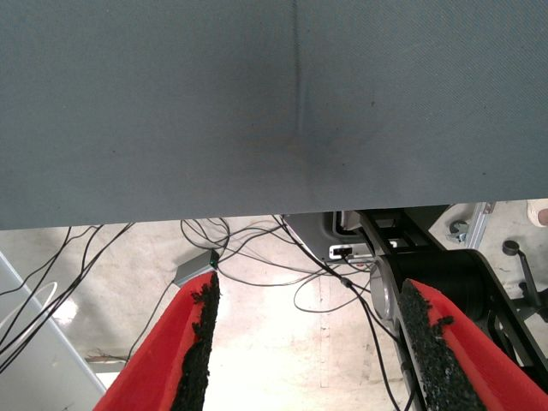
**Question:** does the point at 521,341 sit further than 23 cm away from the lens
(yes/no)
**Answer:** yes

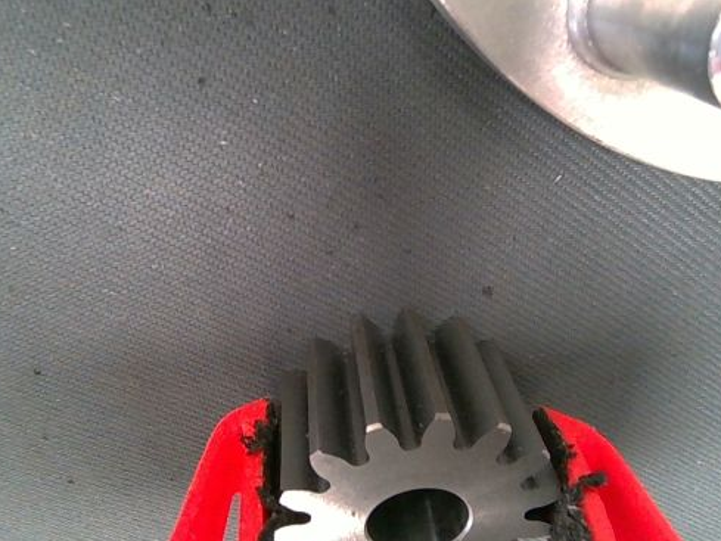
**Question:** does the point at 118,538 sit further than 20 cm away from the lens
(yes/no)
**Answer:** no

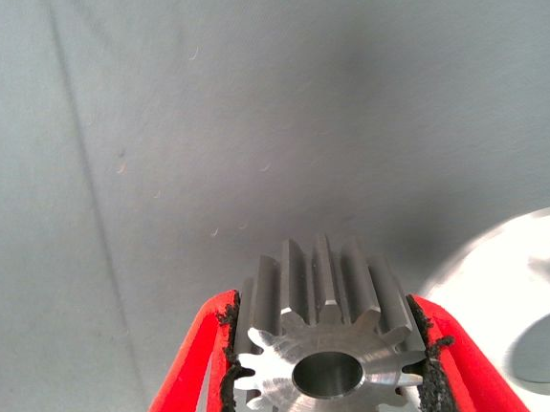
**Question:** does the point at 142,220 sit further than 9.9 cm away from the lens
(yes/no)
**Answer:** yes

